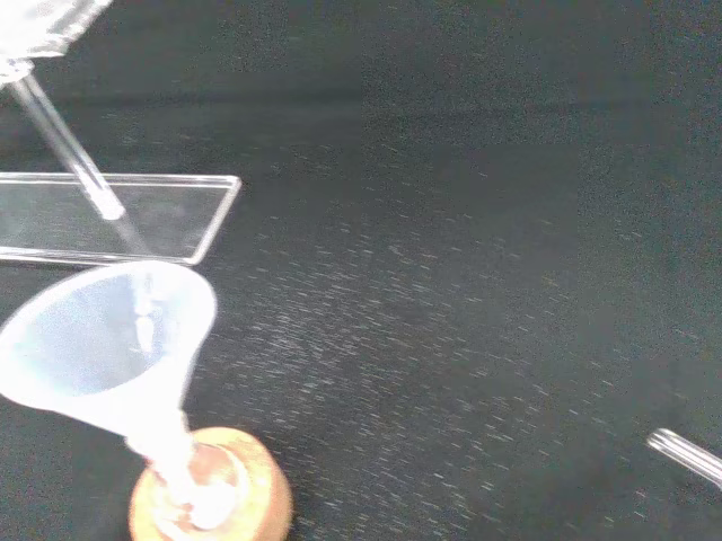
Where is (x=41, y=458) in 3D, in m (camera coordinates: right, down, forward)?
(-0.201, 0.117, 0.434)

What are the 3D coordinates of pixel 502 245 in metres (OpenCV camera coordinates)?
(0.092, -0.018, 0.459)

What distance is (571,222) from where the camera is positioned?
0.458 metres

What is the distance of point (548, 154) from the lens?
50.3cm

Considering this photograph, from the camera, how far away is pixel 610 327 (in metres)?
0.402

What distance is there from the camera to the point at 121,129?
654mm

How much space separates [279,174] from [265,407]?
0.215 metres

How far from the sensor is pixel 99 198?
55.2 cm

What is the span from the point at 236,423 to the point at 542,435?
0.584 ft

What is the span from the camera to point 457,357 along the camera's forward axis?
411 millimetres

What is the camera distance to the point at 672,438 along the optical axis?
1.156 ft

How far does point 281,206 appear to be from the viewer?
21.00 inches

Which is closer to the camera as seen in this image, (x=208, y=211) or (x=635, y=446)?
(x=635, y=446)

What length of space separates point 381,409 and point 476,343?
70 mm

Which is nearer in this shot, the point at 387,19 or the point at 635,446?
the point at 635,446

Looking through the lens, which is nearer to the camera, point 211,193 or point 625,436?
point 625,436

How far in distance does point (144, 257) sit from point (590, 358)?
0.329 meters
